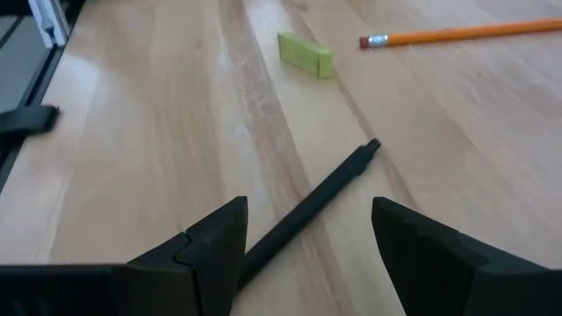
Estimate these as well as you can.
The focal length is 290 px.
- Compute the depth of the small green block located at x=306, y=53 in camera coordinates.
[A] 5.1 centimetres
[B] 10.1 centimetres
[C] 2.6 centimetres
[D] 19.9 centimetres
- D
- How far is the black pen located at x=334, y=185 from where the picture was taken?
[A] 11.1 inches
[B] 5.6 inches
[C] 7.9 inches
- B
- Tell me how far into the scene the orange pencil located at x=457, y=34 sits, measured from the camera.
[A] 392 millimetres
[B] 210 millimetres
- B
